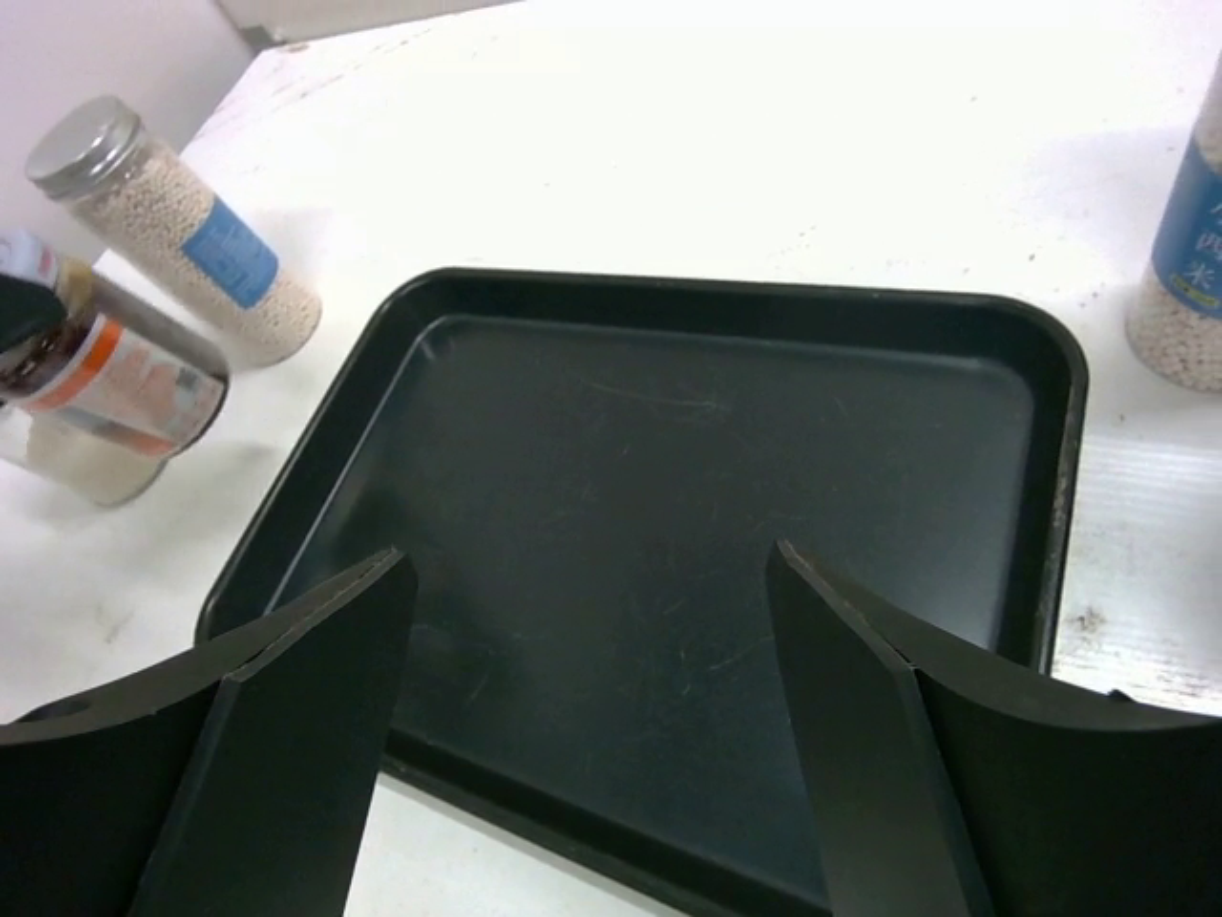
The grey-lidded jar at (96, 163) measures 6 cm across.
